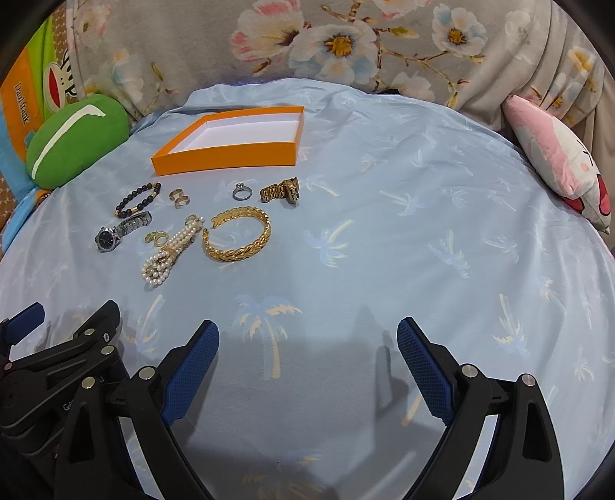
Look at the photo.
(1) Is pixel (110, 324) at a shallower depth than pixel (476, 274)? True or false?
Solution: true
(2) Is pixel (158, 230) at a shallower depth than pixel (295, 168)? True or false?
Solution: true
(3) Is pixel (189, 437) at a shallower depth than pixel (198, 267)? True or false?
Solution: true
(4) Pixel (270, 205) is how far from the camera? (in mm)
Solution: 218 mm
(5) Pixel (476, 274) to pixel (110, 324), how far? (in mm)
Solution: 264 mm
(6) What's the 3D distance pixel (158, 230) to pixel (189, 437)? (in mm)
Solution: 182 mm
